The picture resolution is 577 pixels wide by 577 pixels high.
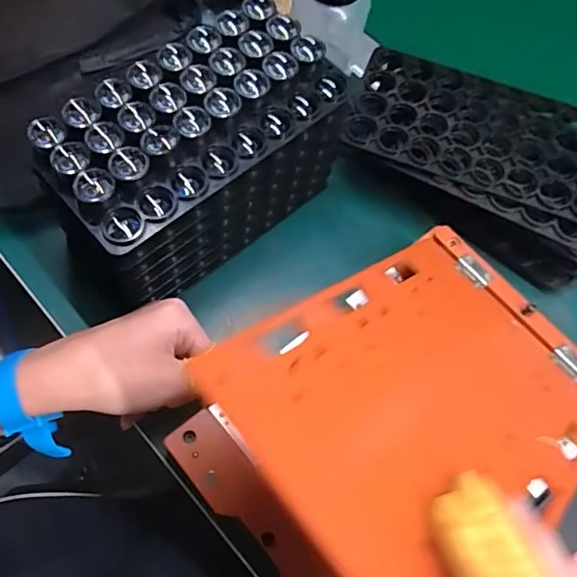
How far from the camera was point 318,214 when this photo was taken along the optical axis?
0.44 meters

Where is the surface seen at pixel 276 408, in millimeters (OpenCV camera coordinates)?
(-6, 55, 234)

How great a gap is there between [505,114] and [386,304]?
20.5 centimetres

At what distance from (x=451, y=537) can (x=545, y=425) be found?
0.413 feet

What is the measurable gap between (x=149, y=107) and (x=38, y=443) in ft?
0.70

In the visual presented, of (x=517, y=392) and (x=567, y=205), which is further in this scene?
(x=567, y=205)

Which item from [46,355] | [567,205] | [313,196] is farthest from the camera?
[313,196]

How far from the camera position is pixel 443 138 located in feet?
1.34

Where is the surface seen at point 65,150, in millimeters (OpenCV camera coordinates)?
(-129, -79, 293)

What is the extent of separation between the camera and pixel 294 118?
1.106 feet

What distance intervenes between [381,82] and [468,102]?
67mm

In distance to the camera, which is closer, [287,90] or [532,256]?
[287,90]

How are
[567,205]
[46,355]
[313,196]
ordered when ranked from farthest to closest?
1. [313,196]
2. [567,205]
3. [46,355]

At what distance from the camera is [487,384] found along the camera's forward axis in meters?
0.31

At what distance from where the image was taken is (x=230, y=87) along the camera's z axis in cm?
33.0

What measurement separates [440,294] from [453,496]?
14.7 cm

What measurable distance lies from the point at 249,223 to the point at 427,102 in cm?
16.3

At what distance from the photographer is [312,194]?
0.45 m

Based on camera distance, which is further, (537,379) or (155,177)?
(537,379)

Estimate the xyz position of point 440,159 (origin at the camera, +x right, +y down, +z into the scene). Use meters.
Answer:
(0.107, -0.092, 0.403)

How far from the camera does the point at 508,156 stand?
407 mm

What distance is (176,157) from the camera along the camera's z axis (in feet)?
1.02

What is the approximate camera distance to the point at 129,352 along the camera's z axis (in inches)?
11.83
